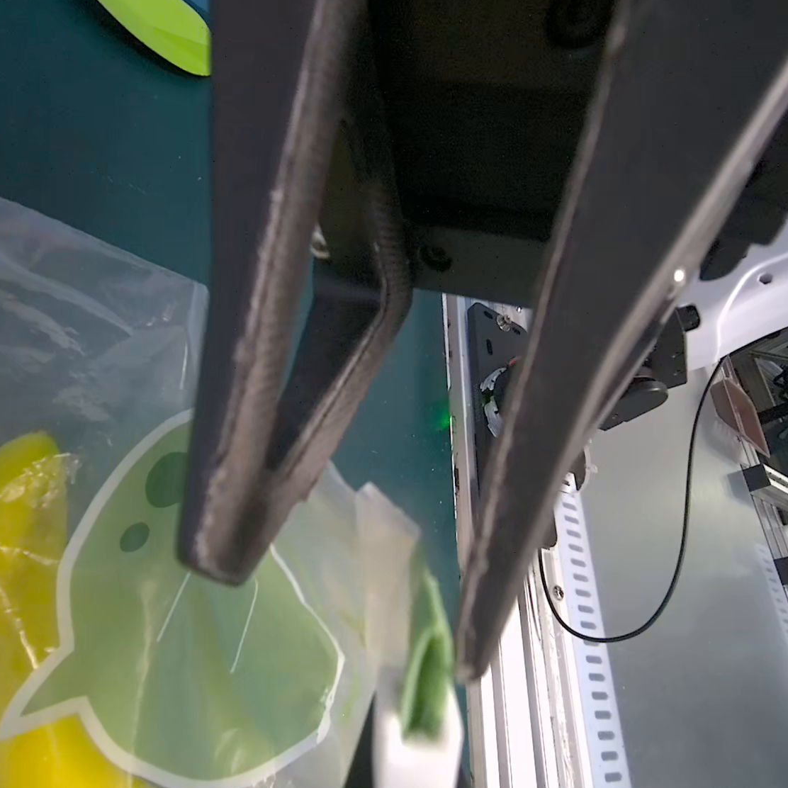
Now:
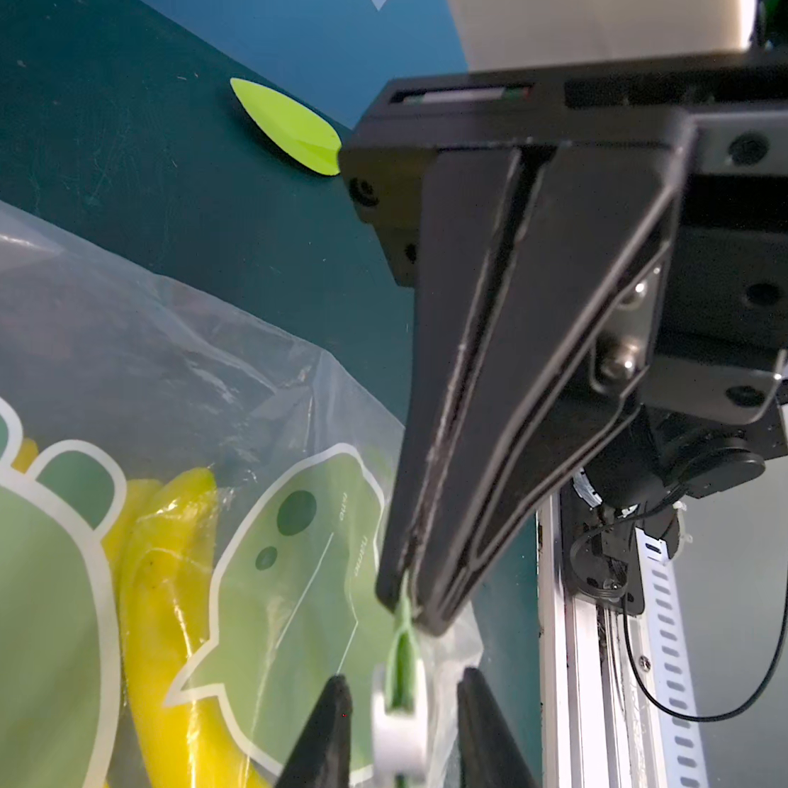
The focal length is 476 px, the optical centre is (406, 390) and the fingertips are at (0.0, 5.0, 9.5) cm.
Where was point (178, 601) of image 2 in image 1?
[12, 604]
